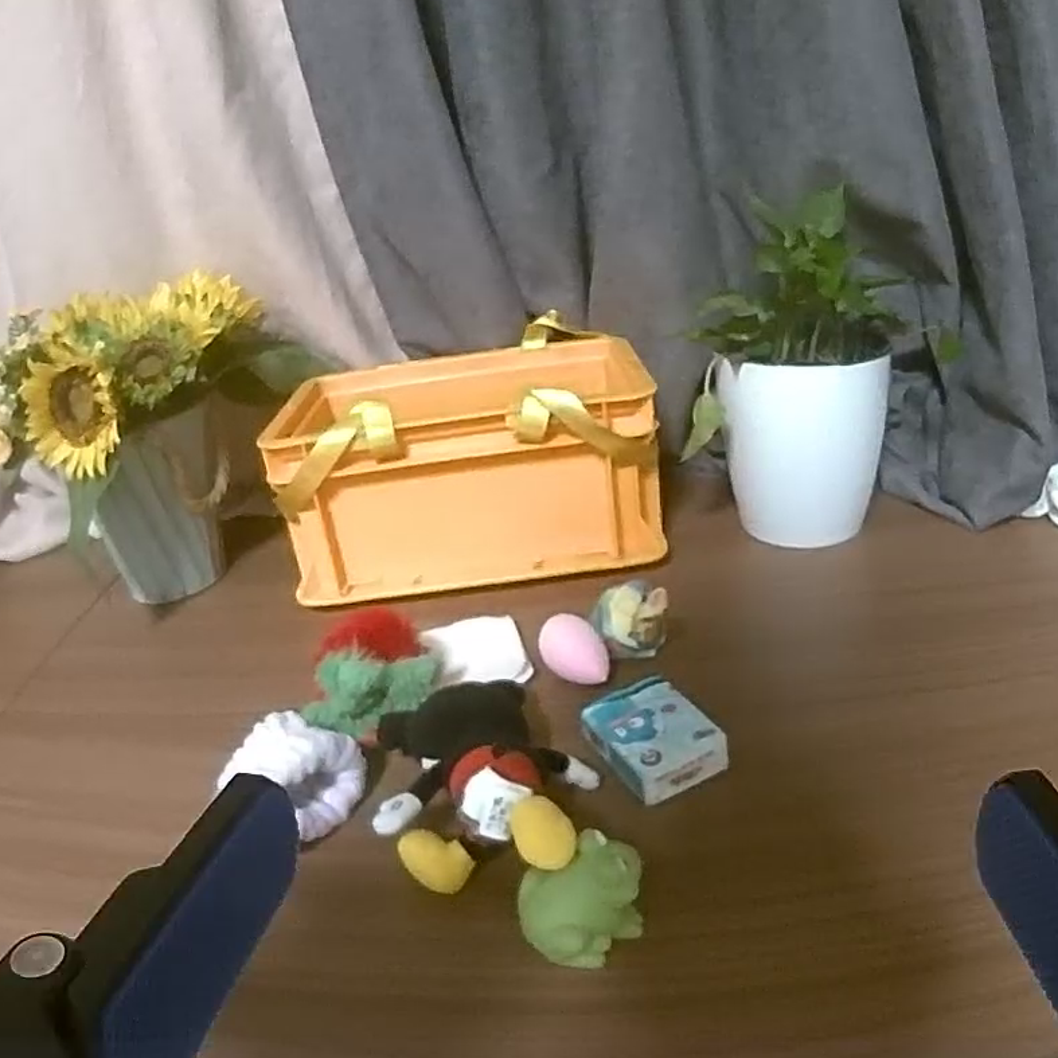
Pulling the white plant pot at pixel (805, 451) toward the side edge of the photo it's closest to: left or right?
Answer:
Right.
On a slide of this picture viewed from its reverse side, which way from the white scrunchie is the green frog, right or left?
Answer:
Left.
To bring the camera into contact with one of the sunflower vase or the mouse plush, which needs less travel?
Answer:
The mouse plush.
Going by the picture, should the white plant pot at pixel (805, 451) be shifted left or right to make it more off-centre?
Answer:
Right.
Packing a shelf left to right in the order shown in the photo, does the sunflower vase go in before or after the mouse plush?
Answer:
Before.
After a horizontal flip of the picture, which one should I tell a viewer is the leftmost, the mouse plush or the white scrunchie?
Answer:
The mouse plush.
